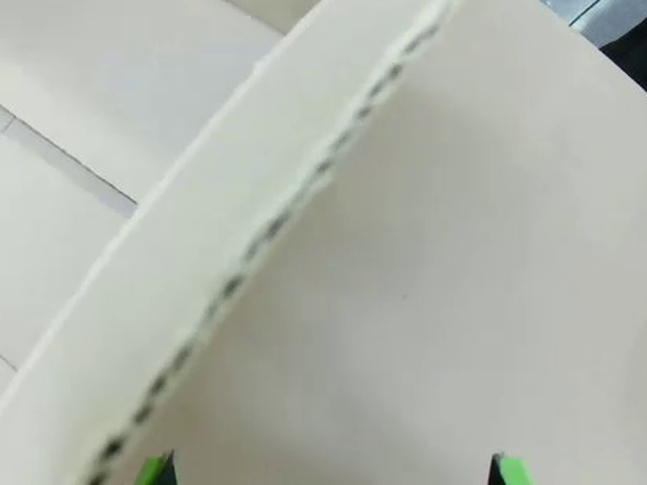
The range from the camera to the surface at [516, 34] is 323 mm.
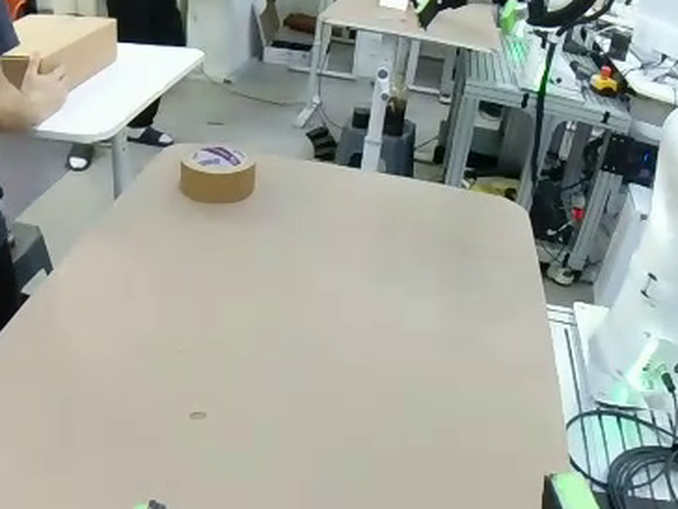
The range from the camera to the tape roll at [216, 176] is 924 mm.
